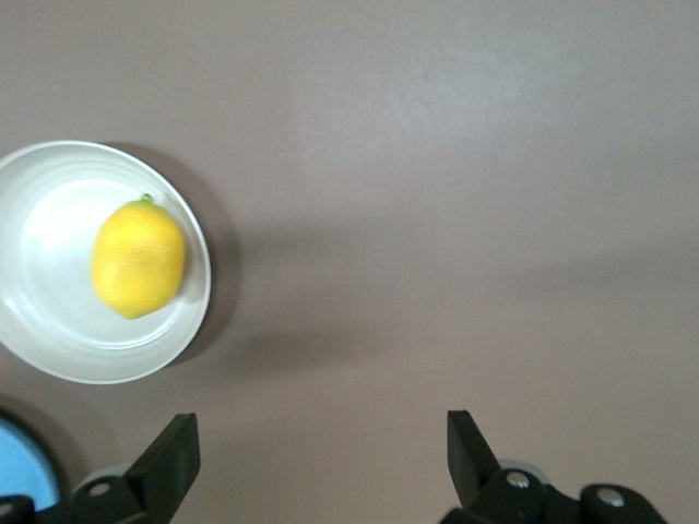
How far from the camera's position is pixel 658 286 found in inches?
14.08

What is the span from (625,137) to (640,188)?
44 mm

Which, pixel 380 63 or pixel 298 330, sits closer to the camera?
pixel 380 63

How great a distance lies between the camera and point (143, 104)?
33.1cm

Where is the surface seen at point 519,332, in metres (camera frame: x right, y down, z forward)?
(0.146, 0.060, 0.368)

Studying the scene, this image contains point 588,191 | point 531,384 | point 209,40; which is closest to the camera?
point 209,40

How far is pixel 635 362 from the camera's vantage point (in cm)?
37.3

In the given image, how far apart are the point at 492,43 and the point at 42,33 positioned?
343 mm

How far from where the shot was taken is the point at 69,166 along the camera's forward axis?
328mm

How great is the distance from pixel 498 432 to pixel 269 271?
0.843 feet

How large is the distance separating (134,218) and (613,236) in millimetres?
376

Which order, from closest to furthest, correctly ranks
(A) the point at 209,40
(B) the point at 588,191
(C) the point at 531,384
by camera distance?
(A) the point at 209,40 < (B) the point at 588,191 < (C) the point at 531,384

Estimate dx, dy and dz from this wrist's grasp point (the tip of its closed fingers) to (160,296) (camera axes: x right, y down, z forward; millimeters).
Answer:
(-131, -36, 148)

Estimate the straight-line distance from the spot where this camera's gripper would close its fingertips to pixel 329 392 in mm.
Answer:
226

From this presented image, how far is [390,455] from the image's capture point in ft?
1.299

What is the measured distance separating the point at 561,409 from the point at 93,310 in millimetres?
427

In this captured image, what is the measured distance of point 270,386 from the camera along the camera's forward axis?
1.255 ft

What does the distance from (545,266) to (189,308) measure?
0.989 feet

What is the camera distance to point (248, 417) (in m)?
0.389

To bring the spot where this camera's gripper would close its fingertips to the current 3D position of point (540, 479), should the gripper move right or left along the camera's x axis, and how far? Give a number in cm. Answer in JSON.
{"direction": "right", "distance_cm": 5.8}

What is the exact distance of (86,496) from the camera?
100 millimetres

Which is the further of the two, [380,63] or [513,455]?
[513,455]

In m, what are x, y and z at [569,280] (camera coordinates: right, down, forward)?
(0.185, 0.014, 0.357)

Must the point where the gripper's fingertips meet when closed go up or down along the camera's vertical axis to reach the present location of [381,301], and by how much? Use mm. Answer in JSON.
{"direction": "up", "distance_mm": 27}

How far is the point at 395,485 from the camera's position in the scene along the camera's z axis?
1.321 ft

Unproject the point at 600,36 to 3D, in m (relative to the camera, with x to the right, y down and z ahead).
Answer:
(0.188, -0.172, 0.316)

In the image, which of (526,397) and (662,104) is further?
(526,397)
